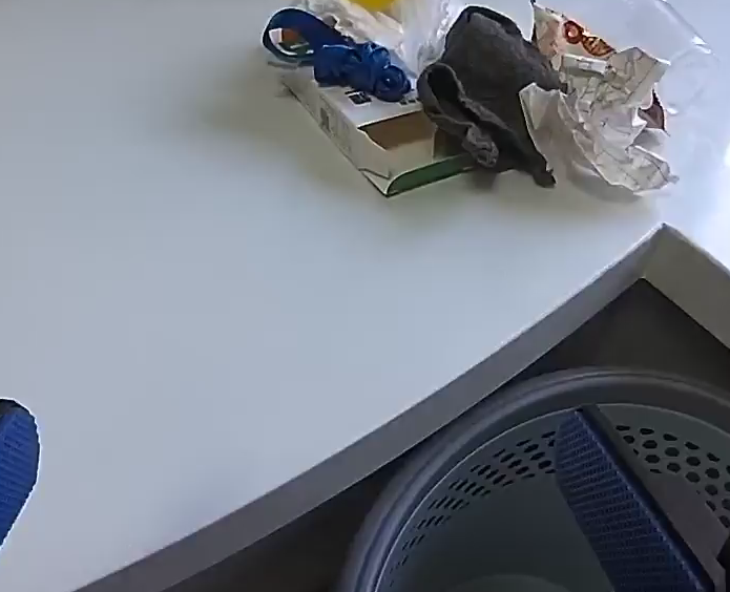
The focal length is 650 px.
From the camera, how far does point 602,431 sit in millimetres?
103

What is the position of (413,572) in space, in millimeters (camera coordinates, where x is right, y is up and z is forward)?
(31, -162, 353)

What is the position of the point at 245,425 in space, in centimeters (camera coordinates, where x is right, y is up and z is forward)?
(-4.0, -4.5, 21.4)

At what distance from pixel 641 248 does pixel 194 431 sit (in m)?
0.21

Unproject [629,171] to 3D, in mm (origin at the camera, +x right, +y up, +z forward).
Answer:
(127, 56, 284)

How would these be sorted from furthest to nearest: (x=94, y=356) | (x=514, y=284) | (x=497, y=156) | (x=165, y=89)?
(x=165, y=89) → (x=497, y=156) → (x=514, y=284) → (x=94, y=356)

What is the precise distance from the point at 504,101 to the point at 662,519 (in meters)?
0.27

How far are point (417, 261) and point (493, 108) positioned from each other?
0.10 metres

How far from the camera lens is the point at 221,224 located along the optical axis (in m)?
0.28

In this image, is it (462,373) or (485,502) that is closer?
(462,373)

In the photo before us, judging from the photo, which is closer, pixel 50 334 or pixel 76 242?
pixel 50 334

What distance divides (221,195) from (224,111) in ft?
0.24

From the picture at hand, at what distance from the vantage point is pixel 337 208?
0.29 m

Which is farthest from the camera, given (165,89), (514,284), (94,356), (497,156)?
(165,89)

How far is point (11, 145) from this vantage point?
31.7 cm

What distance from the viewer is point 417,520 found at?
0.29 m

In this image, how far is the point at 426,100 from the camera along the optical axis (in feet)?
0.92

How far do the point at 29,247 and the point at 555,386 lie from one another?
256 millimetres

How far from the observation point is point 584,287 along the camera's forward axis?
10.33 inches

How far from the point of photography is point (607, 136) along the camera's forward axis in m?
0.28

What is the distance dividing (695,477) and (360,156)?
0.868ft

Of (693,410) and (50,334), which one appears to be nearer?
(50,334)

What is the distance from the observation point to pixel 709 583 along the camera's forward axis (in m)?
0.07
